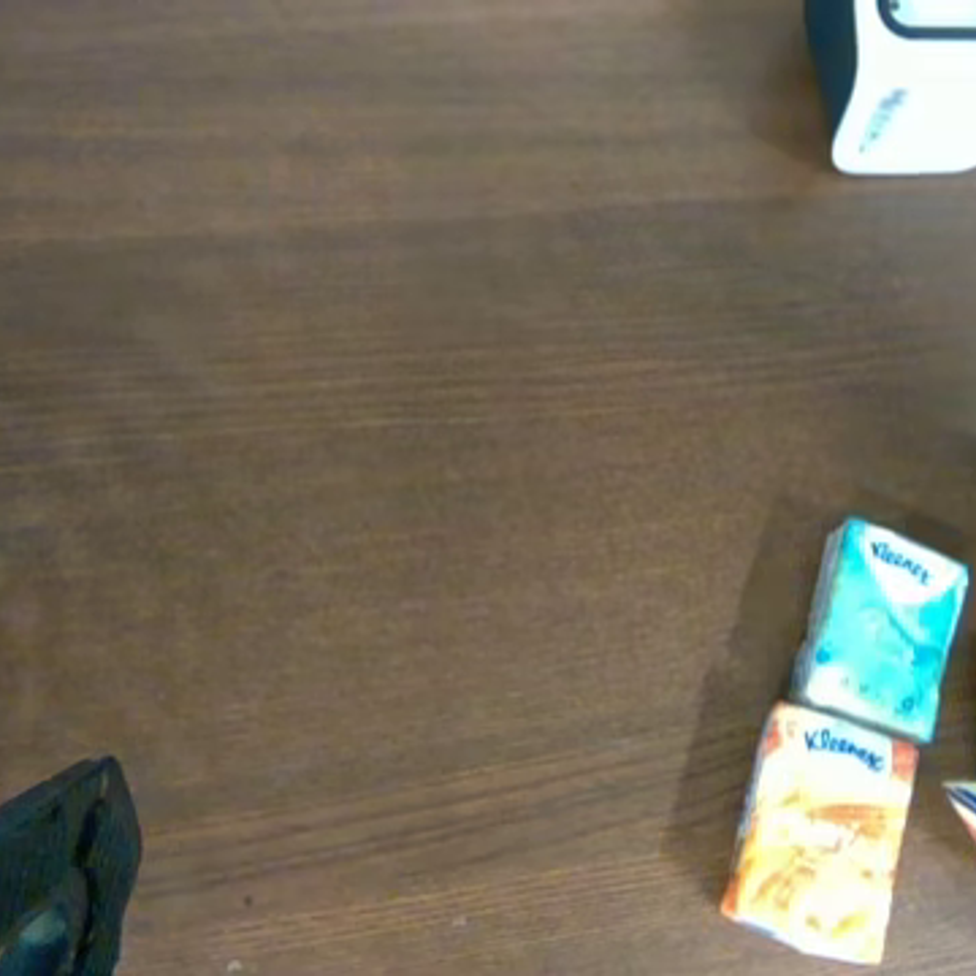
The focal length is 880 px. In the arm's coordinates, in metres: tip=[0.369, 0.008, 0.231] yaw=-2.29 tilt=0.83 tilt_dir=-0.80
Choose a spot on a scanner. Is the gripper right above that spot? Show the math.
Scanner: pixel (931, 77)
Where the gripper would land: (508, 822)
Gap right in the image ≈ 0.175 m
Gap up in the image ≈ 0.316 m
Image right, in the arm's axes = (cos(yaw), sin(yaw)) = (cos(-2.29), sin(-2.29)) = (-0.659, -0.752)
Image up, in the arm's axes = (-sin(yaw), cos(yaw)) = (0.752, -0.659)
Move = gap right × image right + gap up × image up = 0.175 × (-0.659, -0.752) + 0.316 × (0.752, -0.659) = (0.122, -0.340) m
Goal = tip + move = (0.369, 0.008) + (0.122, -0.340) = (0.491, -0.332) m
Length of the move = √(0.122² + (-0.340)²) = 0.361 m
Lined up (within 0.02 m)? 0.361 ≥ 0.02, so no
